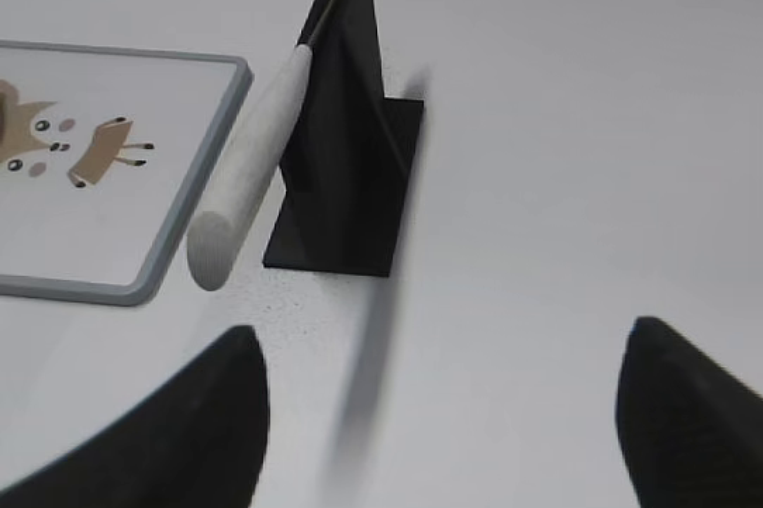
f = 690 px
Would a gripper entering from the right border of the photo reach the handle sooner than one entering from the left border?
No
Suppose the handle moved straight down the image without any sideways drift. Would it end up in the right half of the frame?
No
